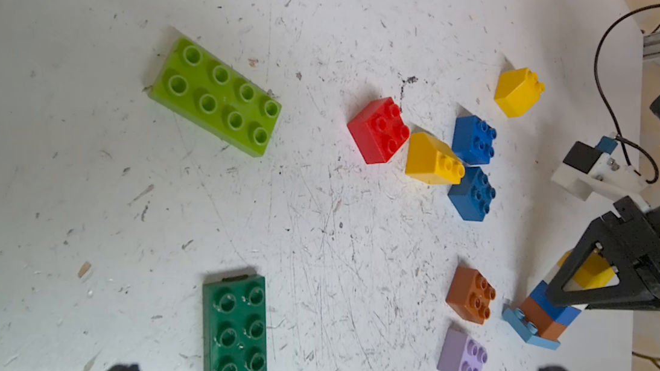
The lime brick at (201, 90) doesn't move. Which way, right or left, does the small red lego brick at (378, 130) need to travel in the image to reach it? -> left
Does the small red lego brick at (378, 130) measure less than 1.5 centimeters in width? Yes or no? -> No.
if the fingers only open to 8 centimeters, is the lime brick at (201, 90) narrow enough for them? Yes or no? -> Yes.
